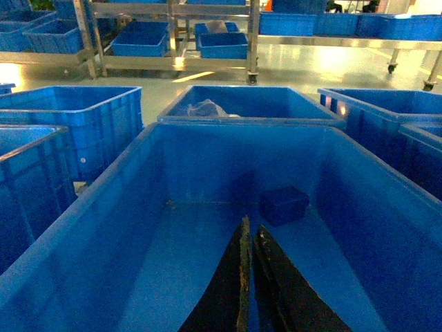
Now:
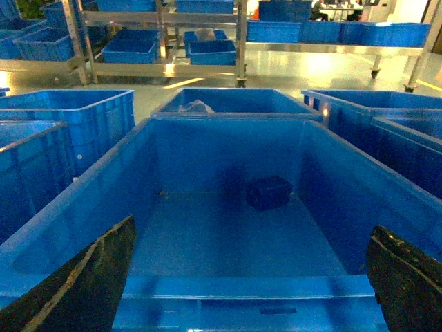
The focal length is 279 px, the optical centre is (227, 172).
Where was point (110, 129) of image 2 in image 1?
[116, 130]
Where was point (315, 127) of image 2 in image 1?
[337, 136]
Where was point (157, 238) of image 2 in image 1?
[162, 256]
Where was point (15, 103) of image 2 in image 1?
[20, 100]
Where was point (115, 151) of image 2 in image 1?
[115, 167]
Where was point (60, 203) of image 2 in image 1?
[43, 246]
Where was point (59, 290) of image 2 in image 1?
on the gripper
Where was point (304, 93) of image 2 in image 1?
[321, 92]
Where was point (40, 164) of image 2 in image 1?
[37, 175]
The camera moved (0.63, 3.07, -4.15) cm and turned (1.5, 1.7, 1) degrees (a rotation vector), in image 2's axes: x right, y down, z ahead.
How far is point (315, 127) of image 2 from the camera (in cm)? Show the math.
In image 1: (337, 136)
Lens distortion: small
With the camera's turn undone = (337, 136) rotated by (-1.5, -1.7, -1) degrees = (327, 142)
Disparity in y = 142 - 127 = 15 px
Pixels from centre = 142 - 172 = -30 px
Depth = (focal length · move down - pixels from centre · move ahead) / disparity = (279 · 3.07 - (-30) · (-4.15)) / 15 = (856.53 - 124.5) / 15 = 732.03 / 15 = 48.8 cm
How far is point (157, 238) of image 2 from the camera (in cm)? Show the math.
In image 1: (162, 256)
Lens distortion: small
With the camera's turn undone = (162, 256) rotated by (-1.5, -1.7, -1) degrees = (154, 266)
Disparity in y = 266 - 238 = 28 px
Pixels from centre = 266 - 172 = 94 px
Depth = (focal length · move down - pixels from centre · move ahead) / disparity = (279 · 3.07 - 94 · (-4.15)) / 28 = (856.53 - (-390.1)) / 28 = 1246.63 / 28 = 44.5 cm
